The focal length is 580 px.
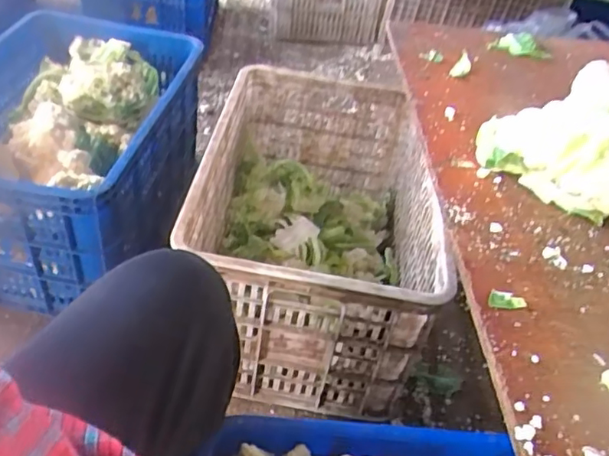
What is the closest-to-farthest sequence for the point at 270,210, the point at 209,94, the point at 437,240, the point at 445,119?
the point at 437,240
the point at 445,119
the point at 270,210
the point at 209,94

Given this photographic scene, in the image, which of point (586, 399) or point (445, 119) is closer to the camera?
point (586, 399)

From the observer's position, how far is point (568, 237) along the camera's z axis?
0.702 m

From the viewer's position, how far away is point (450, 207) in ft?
2.366

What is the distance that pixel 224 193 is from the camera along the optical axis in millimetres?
993

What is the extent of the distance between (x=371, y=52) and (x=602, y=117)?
3.864 feet

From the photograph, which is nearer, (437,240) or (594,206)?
(594,206)

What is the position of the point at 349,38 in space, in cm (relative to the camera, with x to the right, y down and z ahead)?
(15.1, -63.7, 194.4)

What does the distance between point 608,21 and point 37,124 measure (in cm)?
155.7

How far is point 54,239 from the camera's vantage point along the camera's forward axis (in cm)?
81.9

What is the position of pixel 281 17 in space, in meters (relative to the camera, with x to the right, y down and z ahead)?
(-0.069, -0.629, 1.713)

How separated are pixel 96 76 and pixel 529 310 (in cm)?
74.6

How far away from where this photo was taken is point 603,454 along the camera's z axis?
0.483 m

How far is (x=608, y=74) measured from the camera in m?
0.826

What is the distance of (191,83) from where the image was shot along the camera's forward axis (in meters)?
1.076

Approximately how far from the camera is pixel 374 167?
119.7cm

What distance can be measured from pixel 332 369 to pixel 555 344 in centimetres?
33.6

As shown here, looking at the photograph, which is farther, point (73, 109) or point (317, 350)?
point (73, 109)

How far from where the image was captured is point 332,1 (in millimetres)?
1815

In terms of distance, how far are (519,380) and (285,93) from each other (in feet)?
2.362

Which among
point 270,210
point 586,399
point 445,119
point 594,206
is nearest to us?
point 586,399

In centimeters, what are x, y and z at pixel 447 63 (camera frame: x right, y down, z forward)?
(24.7, -28.4, 101.0)

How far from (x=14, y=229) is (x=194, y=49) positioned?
0.462m
